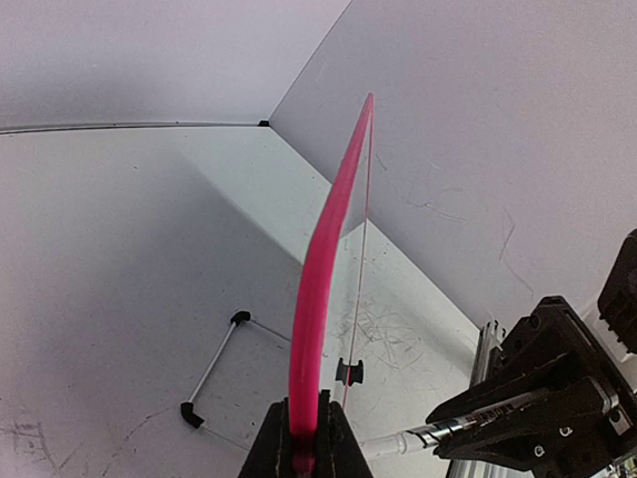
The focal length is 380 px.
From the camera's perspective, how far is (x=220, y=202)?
1.890 ft

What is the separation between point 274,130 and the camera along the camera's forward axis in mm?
924

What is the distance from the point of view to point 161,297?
0.383 m

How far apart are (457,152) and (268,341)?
22.66 inches

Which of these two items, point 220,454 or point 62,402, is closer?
point 62,402

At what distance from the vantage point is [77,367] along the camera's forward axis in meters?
0.269

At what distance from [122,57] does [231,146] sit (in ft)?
0.973

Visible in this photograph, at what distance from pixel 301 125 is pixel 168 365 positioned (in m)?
0.731

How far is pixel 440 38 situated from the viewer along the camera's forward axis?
72.0 cm

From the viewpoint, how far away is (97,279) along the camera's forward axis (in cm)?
34.4

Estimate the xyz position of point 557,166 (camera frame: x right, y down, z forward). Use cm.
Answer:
(49.6, -14.5, 66.8)

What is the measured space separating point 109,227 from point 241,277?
181 millimetres

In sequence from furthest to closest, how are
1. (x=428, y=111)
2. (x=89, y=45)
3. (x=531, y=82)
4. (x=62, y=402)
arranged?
1. (x=428, y=111)
2. (x=531, y=82)
3. (x=89, y=45)
4. (x=62, y=402)

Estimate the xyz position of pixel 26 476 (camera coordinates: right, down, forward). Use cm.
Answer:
(-20.8, 17.5, 17.8)

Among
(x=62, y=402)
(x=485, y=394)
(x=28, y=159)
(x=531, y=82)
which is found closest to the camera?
(x=485, y=394)

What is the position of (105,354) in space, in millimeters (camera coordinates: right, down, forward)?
(-192, 106, 295)

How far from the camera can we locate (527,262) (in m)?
0.737

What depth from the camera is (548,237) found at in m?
0.706

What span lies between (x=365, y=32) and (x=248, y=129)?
36.1cm

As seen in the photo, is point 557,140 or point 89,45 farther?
point 557,140

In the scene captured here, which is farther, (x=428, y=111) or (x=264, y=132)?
(x=264, y=132)

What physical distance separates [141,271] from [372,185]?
23.53 inches

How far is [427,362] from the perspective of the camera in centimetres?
58.1
